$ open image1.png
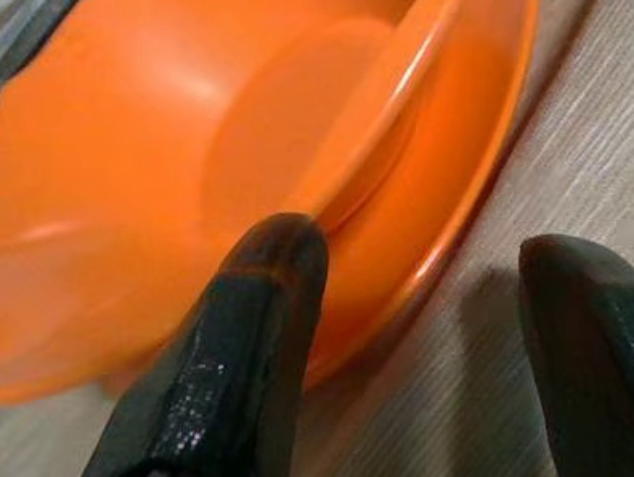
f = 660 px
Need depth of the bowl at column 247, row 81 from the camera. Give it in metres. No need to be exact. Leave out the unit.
0.25
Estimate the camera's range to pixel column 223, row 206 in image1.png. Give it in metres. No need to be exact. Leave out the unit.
0.23
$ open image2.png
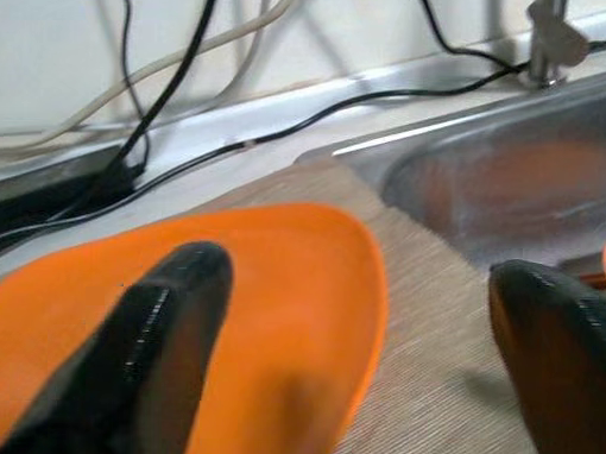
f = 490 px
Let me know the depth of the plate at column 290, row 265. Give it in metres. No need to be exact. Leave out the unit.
0.27
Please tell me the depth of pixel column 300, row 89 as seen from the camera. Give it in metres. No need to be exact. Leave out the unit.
0.48
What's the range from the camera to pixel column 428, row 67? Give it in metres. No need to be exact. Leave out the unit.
0.49
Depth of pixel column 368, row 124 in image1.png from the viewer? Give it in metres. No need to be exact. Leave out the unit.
0.11
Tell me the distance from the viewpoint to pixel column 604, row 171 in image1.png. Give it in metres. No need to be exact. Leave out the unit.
0.11
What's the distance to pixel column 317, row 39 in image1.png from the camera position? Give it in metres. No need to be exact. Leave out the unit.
0.23
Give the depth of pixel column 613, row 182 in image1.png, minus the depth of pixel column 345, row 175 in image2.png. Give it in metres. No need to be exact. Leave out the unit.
-0.25
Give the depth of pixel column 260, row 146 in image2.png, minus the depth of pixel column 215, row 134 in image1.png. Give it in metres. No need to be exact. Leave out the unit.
0.21
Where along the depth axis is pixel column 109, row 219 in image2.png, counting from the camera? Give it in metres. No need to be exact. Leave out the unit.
0.40
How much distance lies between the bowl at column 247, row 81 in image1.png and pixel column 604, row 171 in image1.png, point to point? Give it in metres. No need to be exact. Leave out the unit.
0.16
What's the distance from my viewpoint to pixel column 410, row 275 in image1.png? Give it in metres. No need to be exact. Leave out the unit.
0.13
